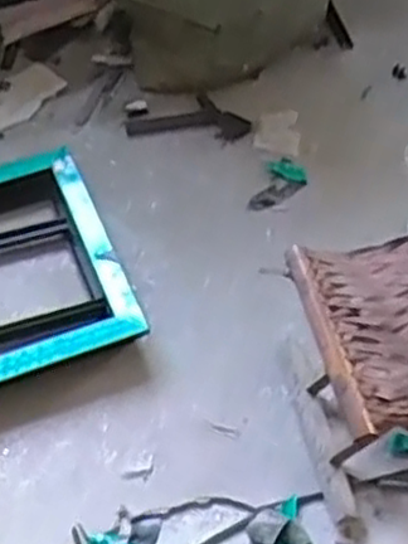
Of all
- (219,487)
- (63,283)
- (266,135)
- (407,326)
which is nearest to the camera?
(407,326)

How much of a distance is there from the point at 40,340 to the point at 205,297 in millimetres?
319

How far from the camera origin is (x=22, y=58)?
80.11 inches

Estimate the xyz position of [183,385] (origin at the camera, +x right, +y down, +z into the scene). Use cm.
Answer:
(-3.6, 19.5, 152.2)

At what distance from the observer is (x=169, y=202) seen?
1782mm

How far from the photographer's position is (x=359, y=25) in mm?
2073

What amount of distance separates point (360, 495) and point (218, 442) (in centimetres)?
23.9

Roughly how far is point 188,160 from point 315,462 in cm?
71.5

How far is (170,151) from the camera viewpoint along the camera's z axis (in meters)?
1.858

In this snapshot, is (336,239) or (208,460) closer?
(208,460)

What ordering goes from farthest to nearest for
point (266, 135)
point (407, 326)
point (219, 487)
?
point (266, 135), point (219, 487), point (407, 326)

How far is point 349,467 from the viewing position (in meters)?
1.420

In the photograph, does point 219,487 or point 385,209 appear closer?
point 219,487

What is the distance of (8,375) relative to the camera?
1446 mm

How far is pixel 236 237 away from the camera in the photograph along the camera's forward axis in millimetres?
1730

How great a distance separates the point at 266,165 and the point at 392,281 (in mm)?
601

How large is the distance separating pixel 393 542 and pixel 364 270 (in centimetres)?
40.5

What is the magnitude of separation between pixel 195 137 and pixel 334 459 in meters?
0.788

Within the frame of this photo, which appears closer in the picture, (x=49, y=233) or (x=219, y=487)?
(x=219, y=487)

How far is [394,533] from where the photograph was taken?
134.1cm

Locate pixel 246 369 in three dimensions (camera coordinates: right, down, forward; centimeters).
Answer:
(7.2, 16.8, 153.4)

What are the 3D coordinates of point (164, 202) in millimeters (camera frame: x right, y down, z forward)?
(-81, -142, 1778)

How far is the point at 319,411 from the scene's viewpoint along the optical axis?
4.787 feet
